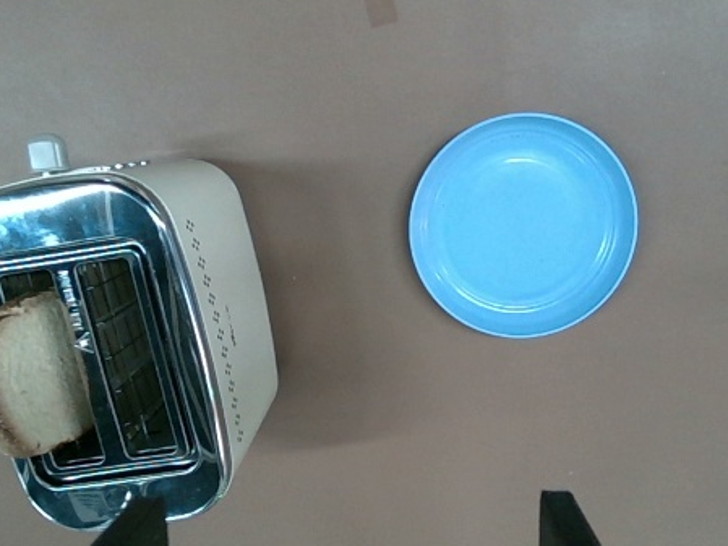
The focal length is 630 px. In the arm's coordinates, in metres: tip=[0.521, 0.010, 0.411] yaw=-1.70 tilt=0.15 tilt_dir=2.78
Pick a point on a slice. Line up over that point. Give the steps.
Slice: pixel (23, 366)
Where the gripper would land: (401, 226)
Error right in the image ≈ -0.232 m
Error up in the image ≈ -0.048 m
Image right, in the arm's axes = (cos(yaw), sin(yaw)) = (cos(-1.70), sin(-1.70)) = (-0.129, -0.992)
Image up, in the arm's axes = (-sin(yaw), cos(yaw)) = (0.992, -0.129)
Move = error right * image right + error up * image up = -0.232 * (-0.129, -0.992) + (-0.048) * (0.992, -0.129) = (-0.018, 0.236) m
Goal = tip + move = (0.521, 0.010) + (-0.018, 0.236) = (0.503, 0.246) m
Length of the move = sqrt((-0.018)^2 + 0.236^2) = 0.237 m
Lined up before the move (within 0.02 m)? 0.237 >= 0.02, so no
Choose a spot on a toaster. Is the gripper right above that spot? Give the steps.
Toaster: pixel (141, 243)
Where the gripper would land: (401, 226)
Error right in the image ≈ -0.158 m
Error up in the image ≈ 0.025 m, ignoring height (the point only appears below the landing spot because of the viewpoint)
Image right, in the arm's axes = (cos(yaw), sin(yaw)) = (cos(-1.70), sin(-1.70)) = (-0.129, -0.992)
Image up, in the arm's axes = (-sin(yaw), cos(yaw)) = (0.992, -0.129)
Move = error right * image right + error up * image up = -0.158 * (-0.129, -0.992) + 0.025 * (0.992, -0.129) = (0.045, 0.154) m
Goal = tip + move = (0.521, 0.010) + (0.045, 0.154) = (0.566, 0.164) m
Length of the move = sqrt(0.045^2 + 0.154^2) = 0.160 m
Lined up (within 0.02 m)? 0.160 >= 0.02, so no
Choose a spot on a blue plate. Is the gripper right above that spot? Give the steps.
Blue plate: pixel (524, 211)
Where the gripper would land: (401, 226)
Error right in the image ≈ 0.110 m
Error up in the image ≈ 0.013 m
Image right, in the arm's axes = (cos(yaw), sin(yaw)) = (cos(-1.70), sin(-1.70)) = (-0.129, -0.992)
Image up, in the arm's axes = (-sin(yaw), cos(yaw)) = (0.992, -0.129)
Move = error right * image right + error up * image up = 0.110 * (-0.129, -0.992) + 0.013 * (0.992, -0.129) = (-0.001, -0.111) m
Goal = tip + move = (0.521, 0.010) + (-0.001, -0.111) = (0.520, -0.101) m
Length of the move = sqrt((-0.001)^2 + (-0.111)^2) = 0.111 m
Lined up (within 0.02 m)? 0.111 >= 0.02, so no
